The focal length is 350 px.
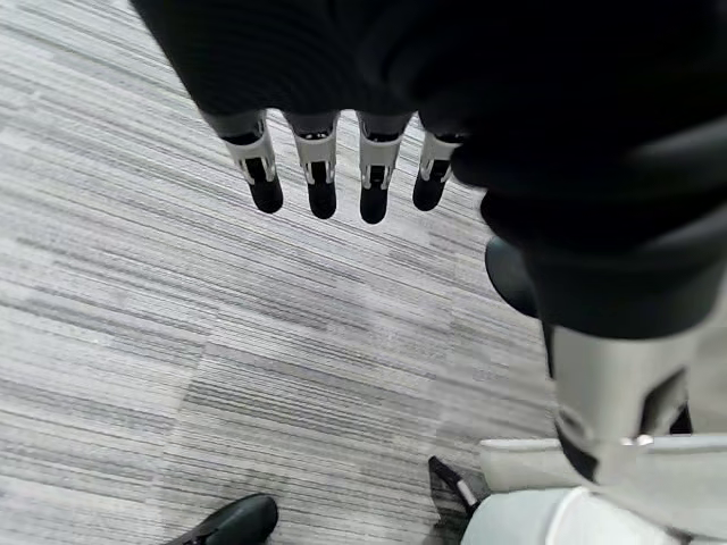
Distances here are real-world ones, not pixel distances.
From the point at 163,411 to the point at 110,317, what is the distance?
0.167 metres

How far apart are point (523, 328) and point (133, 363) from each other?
74.7cm

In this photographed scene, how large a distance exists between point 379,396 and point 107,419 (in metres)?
0.407

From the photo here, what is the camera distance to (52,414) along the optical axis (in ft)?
1.571

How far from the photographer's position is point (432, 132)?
2.85 inches

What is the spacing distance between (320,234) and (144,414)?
425mm

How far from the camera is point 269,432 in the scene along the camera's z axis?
1.828ft

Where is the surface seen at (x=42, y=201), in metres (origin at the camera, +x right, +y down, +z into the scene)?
(-0.536, -0.149, 0.579)

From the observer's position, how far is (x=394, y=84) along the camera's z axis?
0.214 ft

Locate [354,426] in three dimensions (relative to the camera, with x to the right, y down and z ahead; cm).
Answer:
(-2.8, 22.6, 60.2)

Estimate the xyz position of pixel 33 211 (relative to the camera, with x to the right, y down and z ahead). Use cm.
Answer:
(-54.2, -13.0, 56.9)

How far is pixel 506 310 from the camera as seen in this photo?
80.5 centimetres

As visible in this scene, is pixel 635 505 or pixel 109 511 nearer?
pixel 635 505

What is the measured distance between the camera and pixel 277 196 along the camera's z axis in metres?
0.172

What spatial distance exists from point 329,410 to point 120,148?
61.0cm

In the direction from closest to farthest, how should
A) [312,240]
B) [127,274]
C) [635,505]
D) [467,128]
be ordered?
[467,128] → [635,505] → [127,274] → [312,240]

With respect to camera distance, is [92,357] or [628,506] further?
[92,357]

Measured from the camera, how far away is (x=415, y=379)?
2.192ft

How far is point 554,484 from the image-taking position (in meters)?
0.425

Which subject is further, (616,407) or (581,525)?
(581,525)

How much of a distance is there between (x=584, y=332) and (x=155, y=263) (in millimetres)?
668

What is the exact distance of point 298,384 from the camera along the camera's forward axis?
0.598 metres

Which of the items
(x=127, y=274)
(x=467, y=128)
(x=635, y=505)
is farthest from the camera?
(x=127, y=274)
